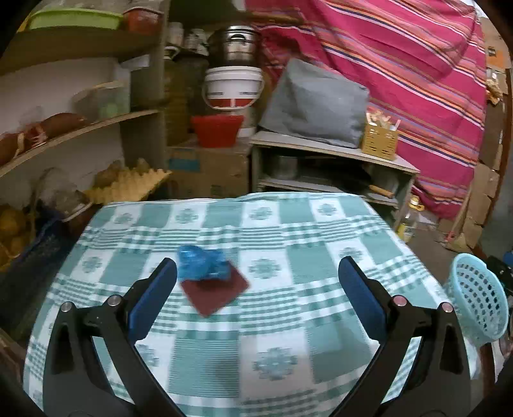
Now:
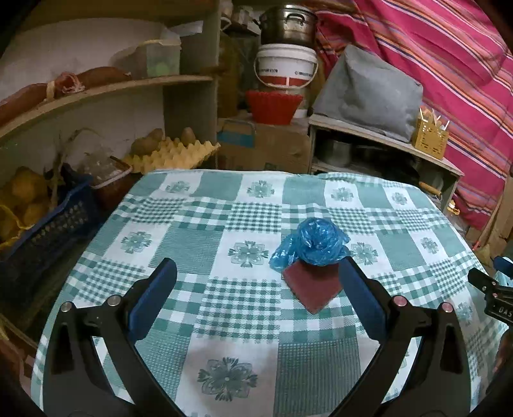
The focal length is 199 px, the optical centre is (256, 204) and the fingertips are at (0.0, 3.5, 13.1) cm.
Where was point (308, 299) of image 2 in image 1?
[197, 306]
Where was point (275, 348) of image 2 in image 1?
[173, 341]
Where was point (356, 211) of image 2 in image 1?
[270, 229]
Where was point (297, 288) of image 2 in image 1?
[189, 297]
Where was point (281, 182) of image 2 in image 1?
[203, 208]
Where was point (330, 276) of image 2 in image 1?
[217, 289]
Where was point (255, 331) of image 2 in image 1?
[160, 327]
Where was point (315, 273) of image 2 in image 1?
[203, 286]
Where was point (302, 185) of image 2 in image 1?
[222, 209]
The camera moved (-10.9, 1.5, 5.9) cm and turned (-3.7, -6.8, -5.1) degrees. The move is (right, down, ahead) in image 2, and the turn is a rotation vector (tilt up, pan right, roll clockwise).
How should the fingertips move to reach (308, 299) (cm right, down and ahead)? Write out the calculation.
Match in image 1: (197, 306)
Lens distortion: too large to triangulate
Depth by eye ≈ 17.5 cm
Right of the camera ≈ 5.1 cm
Down from the camera ≈ 9.4 cm
From the fingertips = (right, down, depth) - fingertips = (5.1, 9.4, 17.5) - (0.0, 3.5, 13.1) = (5.1, 5.9, 4.4) cm
Between the fingers? no
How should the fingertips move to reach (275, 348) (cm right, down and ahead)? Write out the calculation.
Match in image 1: (173, 341)
Lens distortion: too large to triangulate
Depth by eye ≈ 14.2 cm
Right of the camera ≈ 1.7 cm
Down from the camera ≈ 12.9 cm
From the fingertips = (right, down, depth) - fingertips = (1.7, 12.9, 14.2) - (0.0, 3.5, 13.1) = (1.7, 9.4, 1.1) cm
Between the fingers? no
